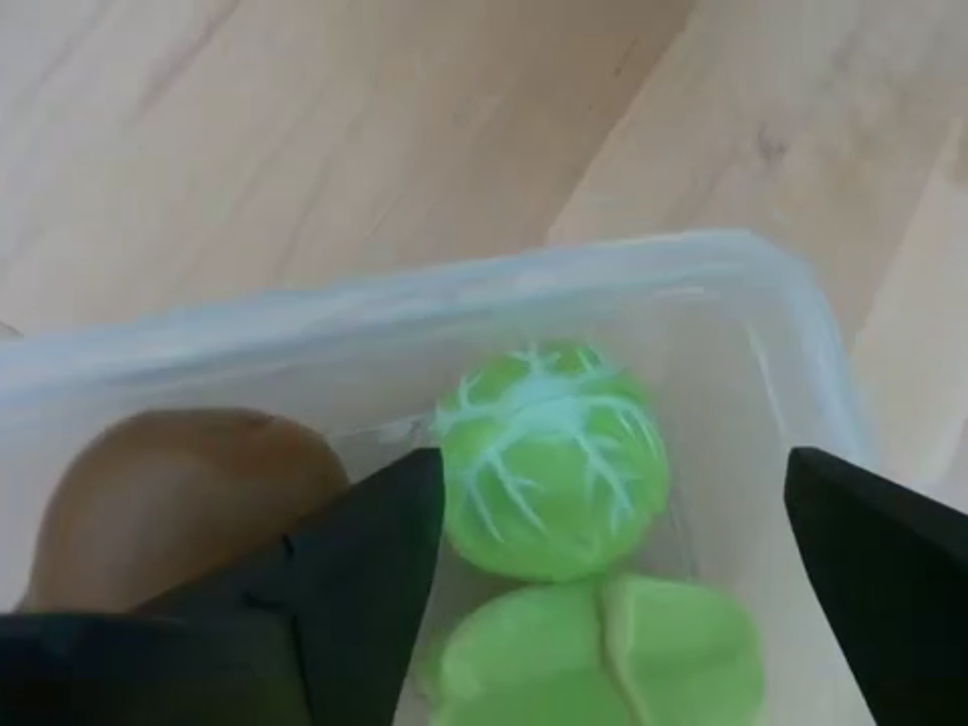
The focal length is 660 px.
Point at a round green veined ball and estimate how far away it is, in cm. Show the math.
Position in the image: (553, 462)
Endpoints: (541, 348), (565, 581)
Apparent size = √((565 - 541)² + (581 - 348)²) = 234 px
Physical size ≈ 4.6 cm
Distance from the camera = focal length × physical size / apparent size = 660 × 4.6 / 234 = 13.0 cm
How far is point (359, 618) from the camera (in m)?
0.072
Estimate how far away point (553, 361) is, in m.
0.131
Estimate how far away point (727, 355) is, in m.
0.183
